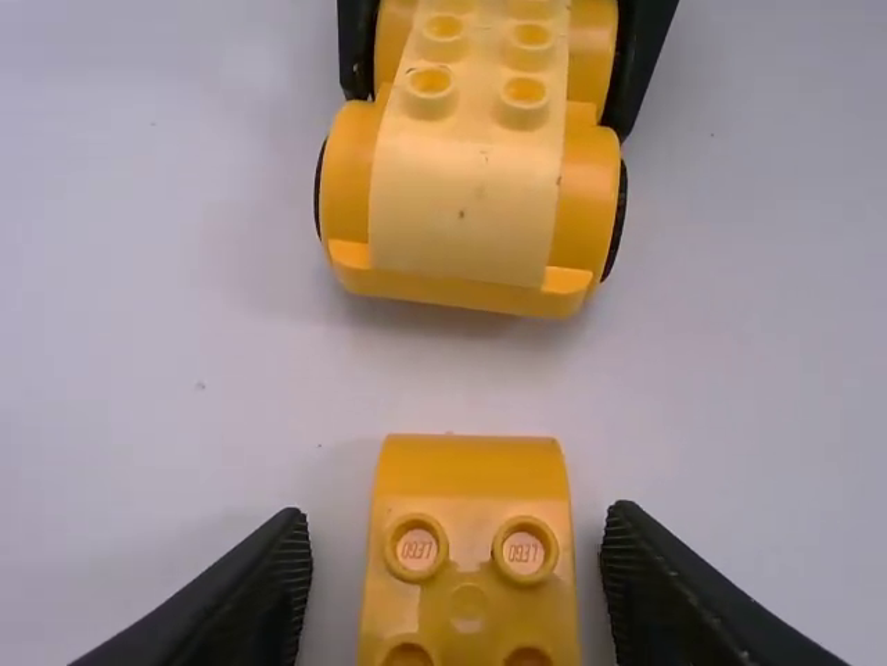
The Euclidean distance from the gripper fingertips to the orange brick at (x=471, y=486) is 1.5 centimeters.
